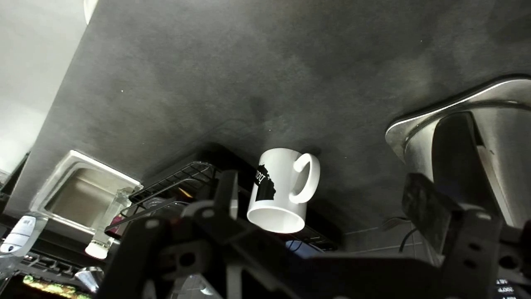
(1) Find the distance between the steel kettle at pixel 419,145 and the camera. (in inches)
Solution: 14.6 inches
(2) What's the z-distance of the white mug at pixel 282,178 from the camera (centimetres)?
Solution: 44.9 centimetres
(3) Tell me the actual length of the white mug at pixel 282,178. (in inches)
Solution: 5.2 inches
